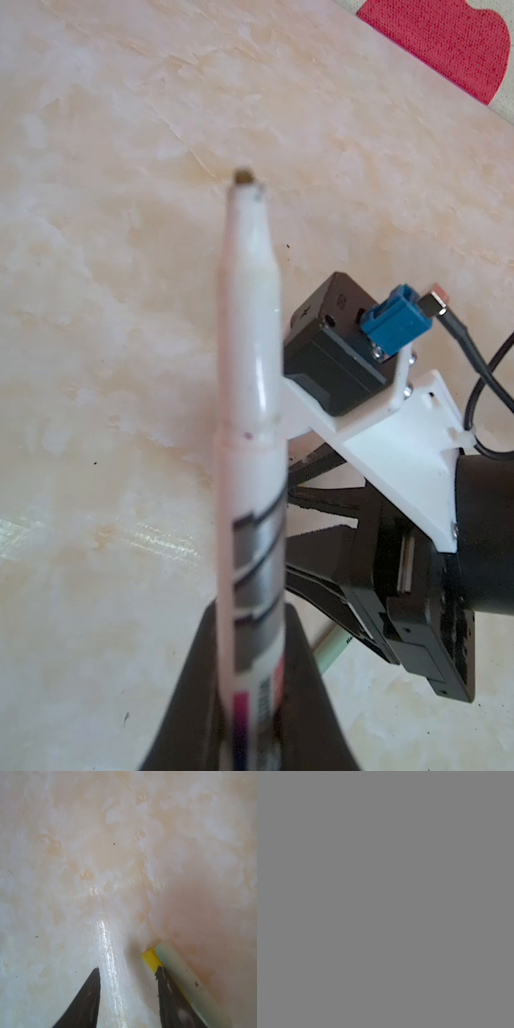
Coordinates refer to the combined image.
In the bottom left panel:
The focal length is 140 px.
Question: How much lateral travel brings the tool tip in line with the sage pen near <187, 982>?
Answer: 0.041 metres right

